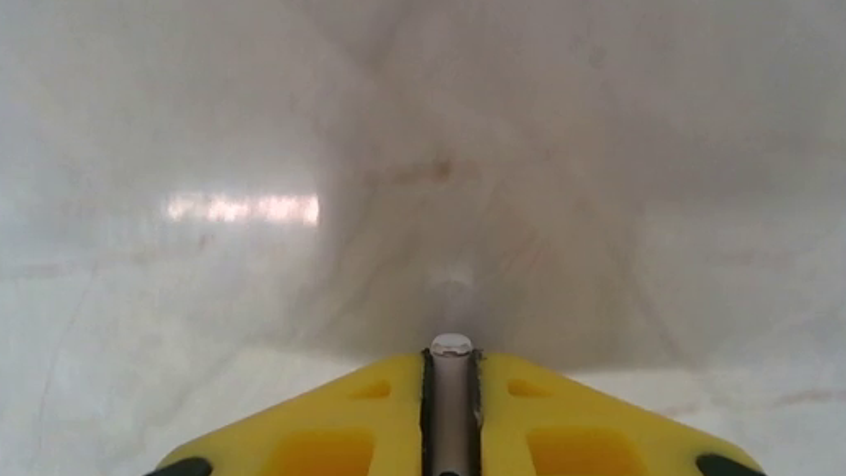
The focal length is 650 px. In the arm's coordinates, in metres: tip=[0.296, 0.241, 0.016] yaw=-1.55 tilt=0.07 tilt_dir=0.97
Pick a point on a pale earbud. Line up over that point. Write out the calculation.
Pale earbud: at (448, 352)
Going straight down, the gripper lands at: (450, 388)
Gap right in the image ≈ 0.000 m
Gap up in the image ≈ 0.003 m
Image right, in the arm's axes = (cos(yaw), sin(yaw)) = (cos(-1.55), sin(-1.55)) = (0.021, -1.000)
Image up, in the arm's axes = (-sin(yaw), cos(yaw)) = (1.000, 0.021)
Move = gap right · image right + gap up · image up = 0.000 · (0.021, -1.000) + 0.003 · (1.000, 0.021) = (0.003, 0.000) m
New position = tip + move = (0.296, 0.241) + (0.003, 0.000) = (0.299, 0.241) m
Length of the move = √(0.003² + 0.000²) = 0.003 m
Lined up already (within 0.02 m)? 0.003 < 0.02, so yes
